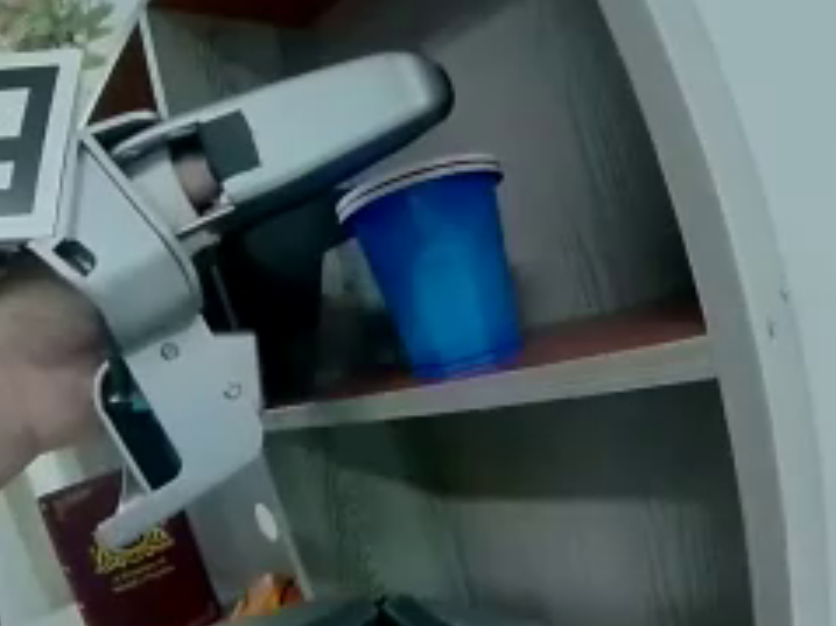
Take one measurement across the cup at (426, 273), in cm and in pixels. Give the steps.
Real size ≈ 5.5 cm
Opposite edges: (375, 286), (504, 254)
Size in the image = √((504 - 375)² + (286 - 254)²) = 133 px
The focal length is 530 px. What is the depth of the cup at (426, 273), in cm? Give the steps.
Depth = focal length × real size / size in the image = 530 × 5.5 / 133 = 21.9 cm
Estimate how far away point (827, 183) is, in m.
0.20
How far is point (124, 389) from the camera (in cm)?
15.4
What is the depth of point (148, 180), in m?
0.15
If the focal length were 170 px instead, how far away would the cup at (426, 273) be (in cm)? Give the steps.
Depth = focal length × real size / size in the image = 170 × 5.5 / 133 = 7.0 cm
